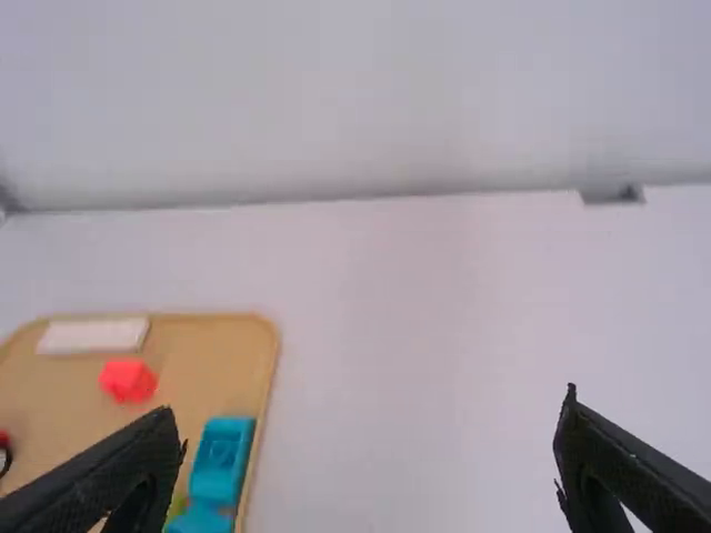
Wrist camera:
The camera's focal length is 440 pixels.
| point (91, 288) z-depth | 46.5 centimetres. |
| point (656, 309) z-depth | 38.3 centimetres. |
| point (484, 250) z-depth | 45.1 centimetres. |
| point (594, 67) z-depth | 42.5 centimetres. |
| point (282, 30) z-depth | 41.6 centimetres. |
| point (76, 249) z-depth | 51.1 centimetres. |
